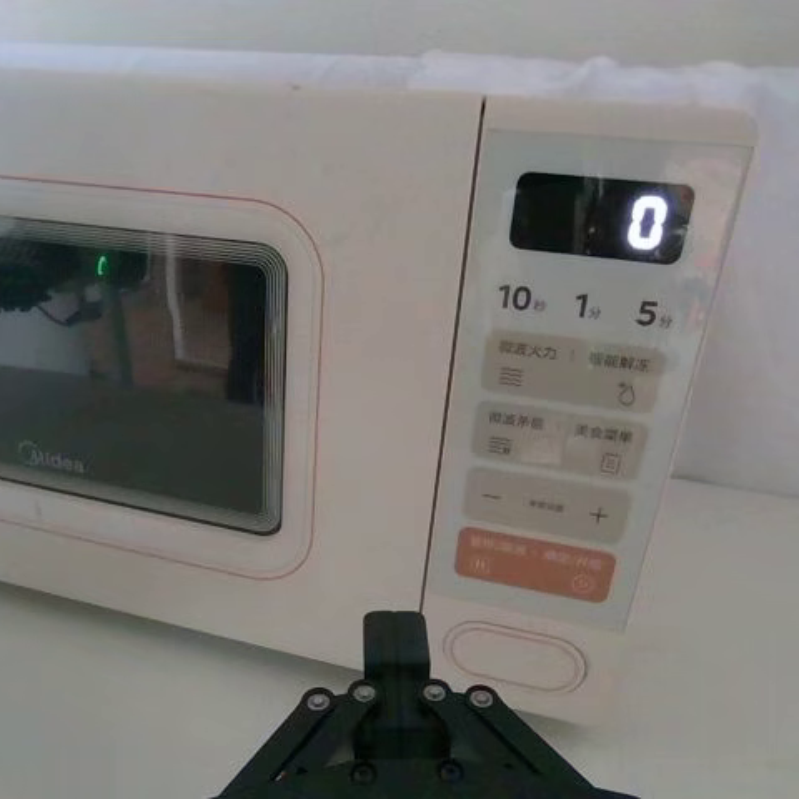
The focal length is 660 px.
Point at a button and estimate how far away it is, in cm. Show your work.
Position in the image: (516, 660)
Endpoints: (443, 643), (586, 673)
Size in pixels = √((586 − 443)² + (673 − 643)²) = 146 px
Physical size ≈ 5.9 cm
Distance = focal length × physical size / size in pixels = 660 × 5.9 / 146 = 26.7 cm
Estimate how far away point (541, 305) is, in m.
0.220
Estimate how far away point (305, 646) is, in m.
0.298
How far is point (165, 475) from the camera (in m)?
0.290
